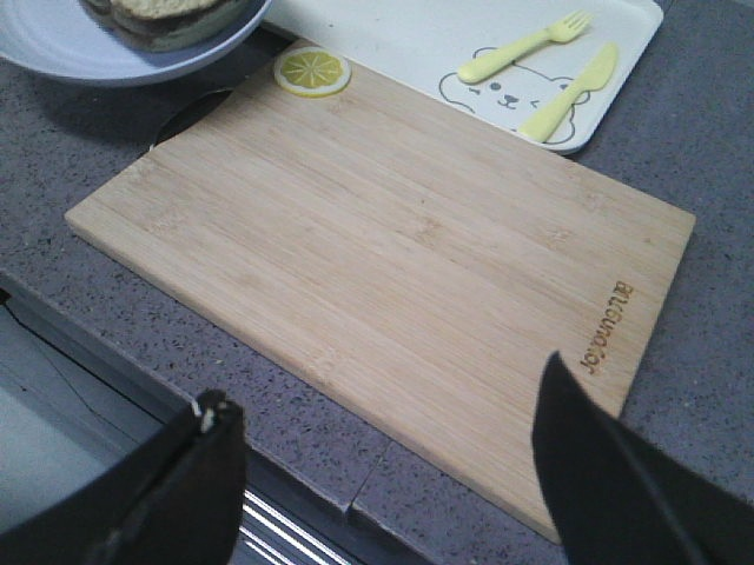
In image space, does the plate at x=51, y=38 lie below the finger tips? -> no
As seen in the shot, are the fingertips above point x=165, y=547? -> yes
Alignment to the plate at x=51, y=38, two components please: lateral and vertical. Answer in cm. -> left 24.4 cm / up 7.9 cm
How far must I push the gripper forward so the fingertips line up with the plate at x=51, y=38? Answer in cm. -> ~36.6 cm
